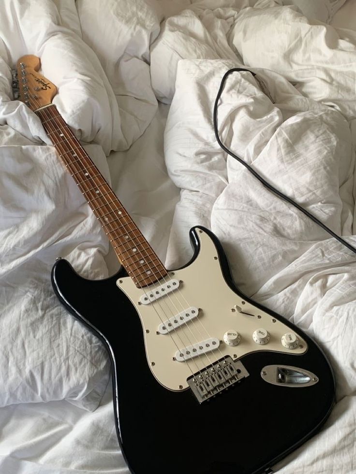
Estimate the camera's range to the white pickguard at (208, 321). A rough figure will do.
123 cm
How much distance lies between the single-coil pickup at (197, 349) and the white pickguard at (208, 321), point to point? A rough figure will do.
6 cm
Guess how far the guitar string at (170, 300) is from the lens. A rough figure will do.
126 cm
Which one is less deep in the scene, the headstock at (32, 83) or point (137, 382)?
point (137, 382)
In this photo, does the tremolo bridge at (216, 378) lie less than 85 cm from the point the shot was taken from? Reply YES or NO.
NO
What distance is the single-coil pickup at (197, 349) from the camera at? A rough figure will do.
119 cm
